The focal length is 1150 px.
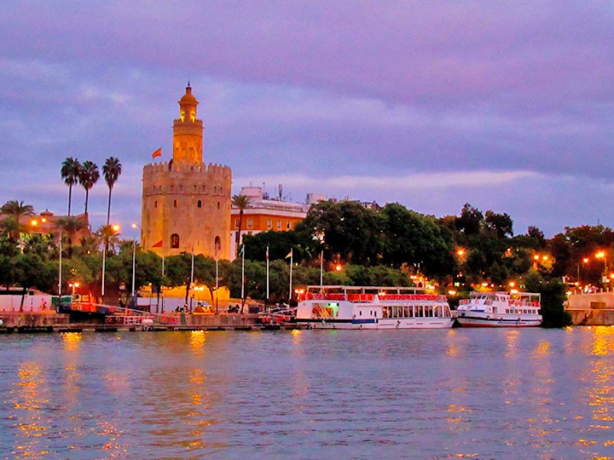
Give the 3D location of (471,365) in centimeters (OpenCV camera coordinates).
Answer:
(798, 661, 5565)

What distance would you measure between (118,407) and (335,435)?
8.69 metres

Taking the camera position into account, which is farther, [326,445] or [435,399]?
[435,399]

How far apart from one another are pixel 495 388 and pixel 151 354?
20.5 m

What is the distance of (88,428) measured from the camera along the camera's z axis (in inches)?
1317

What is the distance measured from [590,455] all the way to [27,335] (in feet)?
162

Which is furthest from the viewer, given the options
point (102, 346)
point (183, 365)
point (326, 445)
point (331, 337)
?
point (331, 337)

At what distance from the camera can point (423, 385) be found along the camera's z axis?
4591 cm

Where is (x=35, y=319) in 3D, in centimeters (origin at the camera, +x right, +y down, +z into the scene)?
(-1825, 605, 7730)

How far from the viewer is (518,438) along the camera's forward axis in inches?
1274

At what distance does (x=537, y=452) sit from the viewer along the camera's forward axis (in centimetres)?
3018

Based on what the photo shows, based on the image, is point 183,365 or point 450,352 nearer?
point 183,365

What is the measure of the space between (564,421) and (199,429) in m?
11.4

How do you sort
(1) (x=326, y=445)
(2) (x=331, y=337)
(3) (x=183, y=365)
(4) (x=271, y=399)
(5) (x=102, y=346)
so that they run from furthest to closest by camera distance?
1. (2) (x=331, y=337)
2. (5) (x=102, y=346)
3. (3) (x=183, y=365)
4. (4) (x=271, y=399)
5. (1) (x=326, y=445)

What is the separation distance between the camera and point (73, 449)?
98.4 feet

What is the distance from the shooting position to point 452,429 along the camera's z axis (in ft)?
111

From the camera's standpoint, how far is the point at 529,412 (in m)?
37.8

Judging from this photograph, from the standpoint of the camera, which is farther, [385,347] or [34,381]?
[385,347]

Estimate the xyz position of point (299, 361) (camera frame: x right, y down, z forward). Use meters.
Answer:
(-0.36, 6.48, 56.42)

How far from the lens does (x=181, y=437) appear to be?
32.0 metres

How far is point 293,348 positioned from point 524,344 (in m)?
17.5

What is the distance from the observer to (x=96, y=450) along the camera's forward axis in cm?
2993

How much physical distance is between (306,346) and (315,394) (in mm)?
25772
